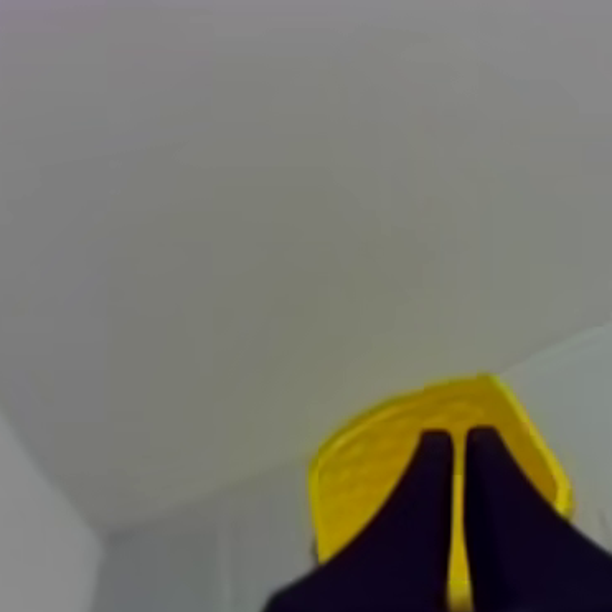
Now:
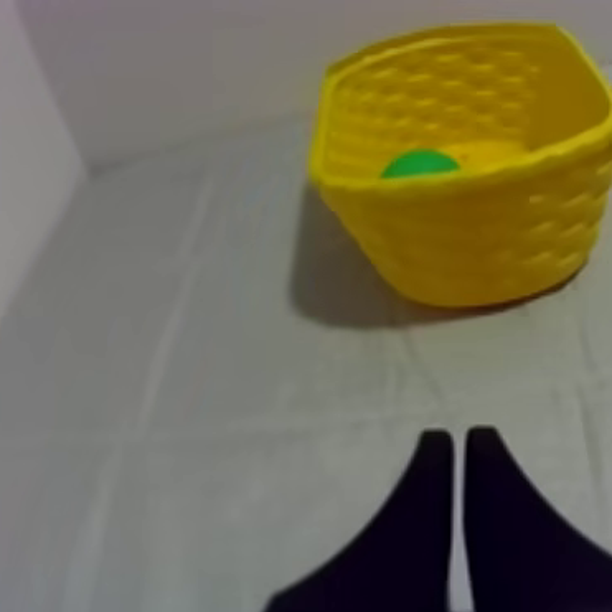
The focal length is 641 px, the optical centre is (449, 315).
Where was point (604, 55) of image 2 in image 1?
[535, 342]
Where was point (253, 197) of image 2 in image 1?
[262, 560]
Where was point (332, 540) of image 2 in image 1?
out of view
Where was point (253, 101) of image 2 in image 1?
[233, 459]
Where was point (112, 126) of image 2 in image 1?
[110, 495]
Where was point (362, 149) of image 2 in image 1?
[352, 525]
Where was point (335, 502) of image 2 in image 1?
out of view
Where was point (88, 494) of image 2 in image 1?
out of view
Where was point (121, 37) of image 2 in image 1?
[98, 420]
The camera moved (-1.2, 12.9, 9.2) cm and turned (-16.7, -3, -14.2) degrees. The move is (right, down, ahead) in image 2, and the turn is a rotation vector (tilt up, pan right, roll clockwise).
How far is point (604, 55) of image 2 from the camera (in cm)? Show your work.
Match in image 1: (535, 342)
Lens distortion: too large to triangulate
Depth by eye ≈ 64.4 cm
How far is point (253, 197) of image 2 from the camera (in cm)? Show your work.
Match in image 1: (262, 560)
Lens distortion: too large to triangulate
Depth by eye ≈ 56.8 cm
